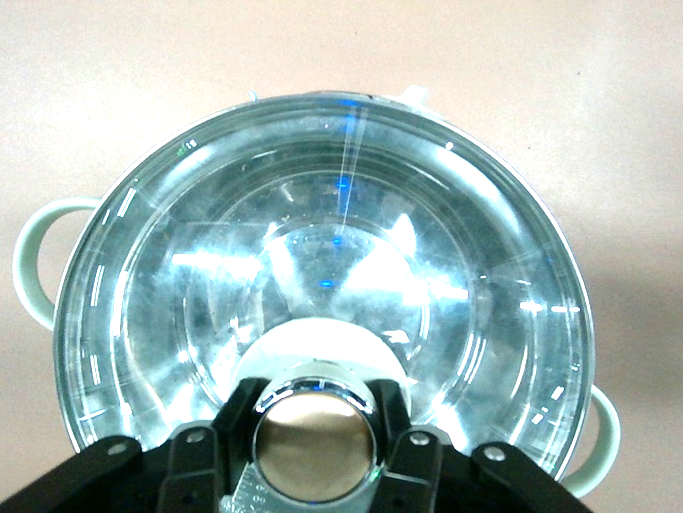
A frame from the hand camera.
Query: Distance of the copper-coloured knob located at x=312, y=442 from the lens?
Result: 13.1cm
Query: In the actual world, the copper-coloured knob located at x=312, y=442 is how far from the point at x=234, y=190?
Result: 11.8cm
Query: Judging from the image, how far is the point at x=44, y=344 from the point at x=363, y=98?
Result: 32.7cm
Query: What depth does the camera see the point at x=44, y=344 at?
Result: 33.1cm
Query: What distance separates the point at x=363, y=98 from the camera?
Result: 16.9cm
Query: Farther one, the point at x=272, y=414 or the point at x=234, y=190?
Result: The point at x=234, y=190
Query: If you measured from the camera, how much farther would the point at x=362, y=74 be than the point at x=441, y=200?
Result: 11.2cm
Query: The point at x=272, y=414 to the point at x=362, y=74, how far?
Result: 25.1cm
